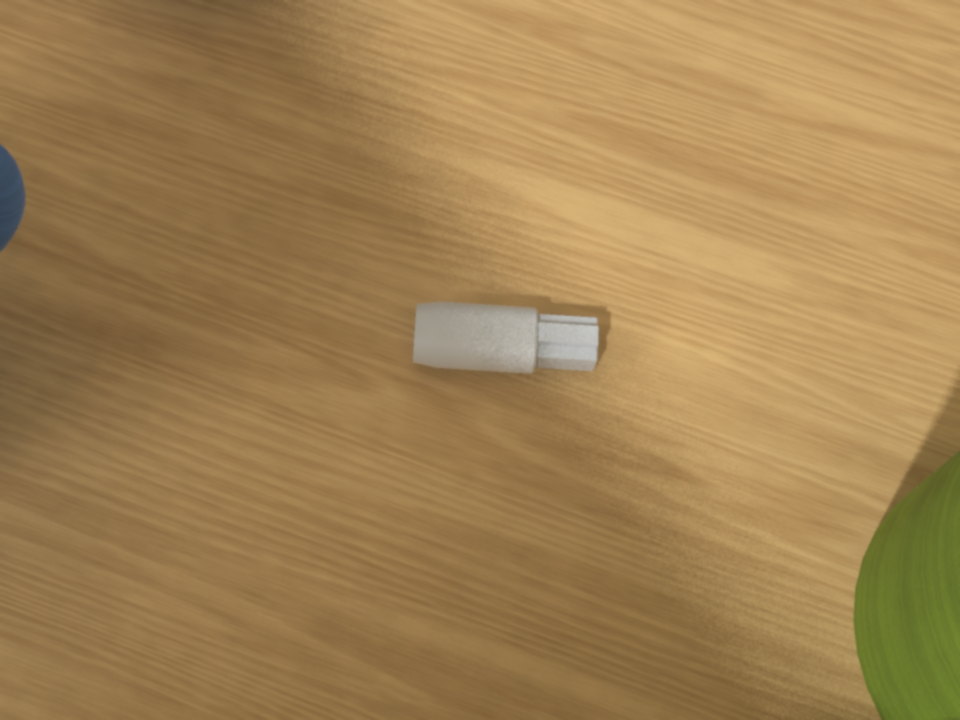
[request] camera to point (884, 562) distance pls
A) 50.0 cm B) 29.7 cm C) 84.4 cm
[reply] B
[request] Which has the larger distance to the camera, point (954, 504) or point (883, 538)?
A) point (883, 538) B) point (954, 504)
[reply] A
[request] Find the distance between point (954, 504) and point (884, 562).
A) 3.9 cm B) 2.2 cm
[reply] A
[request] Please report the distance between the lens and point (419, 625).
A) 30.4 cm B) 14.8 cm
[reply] A
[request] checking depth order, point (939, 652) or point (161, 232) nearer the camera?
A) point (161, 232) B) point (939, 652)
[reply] B
